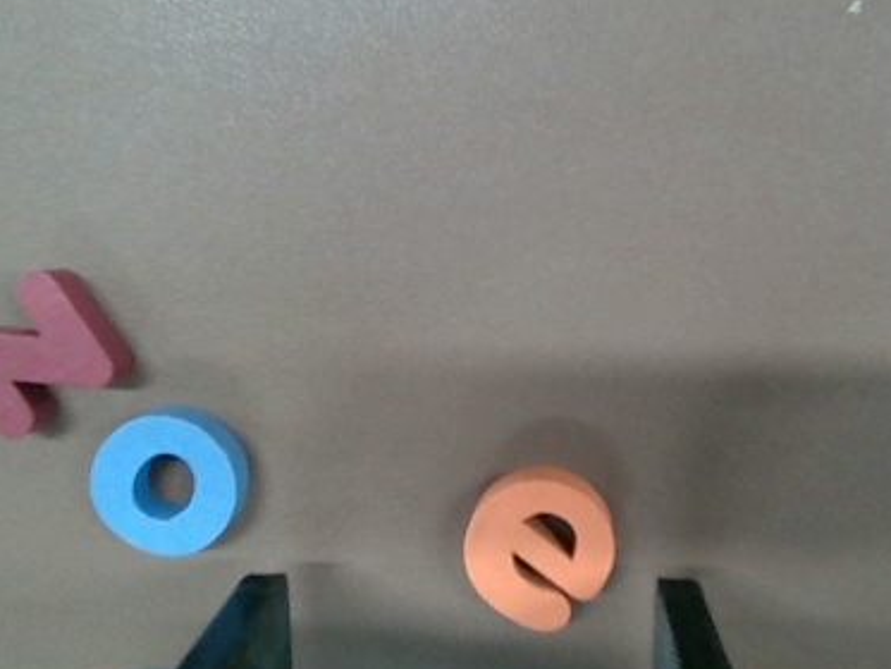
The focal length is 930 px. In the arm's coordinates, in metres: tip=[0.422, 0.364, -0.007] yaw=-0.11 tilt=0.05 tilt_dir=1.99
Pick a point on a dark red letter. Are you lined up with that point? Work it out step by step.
Dark red letter: pixel (39, 350)
Spot straight below the gripper: (479, 615)
Error right in the image ≈ -0.073 m
Error up in the image ≈ 0.050 m
Image right, in the arm's axes = (cos(yaw), sin(yaw)) = (cos(-0.11), sin(-0.11)) = (0.994, -0.110)
Image up, in the arm's axes = (-sin(yaw), cos(yaw)) = (0.110, 0.994)
Move = error right × image right + error up × image up = -0.073 × (0.994, -0.110) + 0.050 × (0.110, 0.994) = (-0.067, 0.058) m
Goal = tip + move = (0.422, 0.364) + (-0.067, 0.058) = (0.355, 0.422) m
Length of the move = √((-0.067)² + 0.058²) = 0.089 m
Lined up (within 0.02 m)? 0.089 ≥ 0.02, so no
